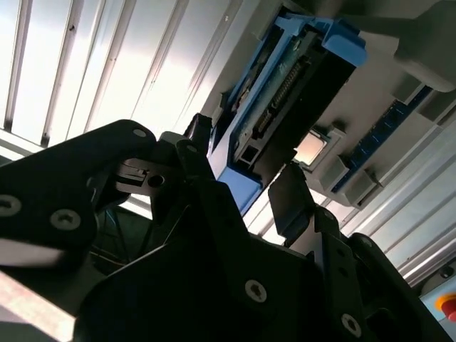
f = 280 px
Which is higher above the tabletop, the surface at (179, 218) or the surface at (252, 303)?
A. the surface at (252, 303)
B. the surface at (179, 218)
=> A. the surface at (252, 303)
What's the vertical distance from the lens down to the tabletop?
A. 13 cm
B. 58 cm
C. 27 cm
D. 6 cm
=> C. 27 cm
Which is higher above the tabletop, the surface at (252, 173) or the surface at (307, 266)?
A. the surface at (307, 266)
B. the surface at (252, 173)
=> A. the surface at (307, 266)
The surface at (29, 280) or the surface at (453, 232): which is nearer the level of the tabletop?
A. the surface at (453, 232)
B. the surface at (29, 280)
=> A. the surface at (453, 232)
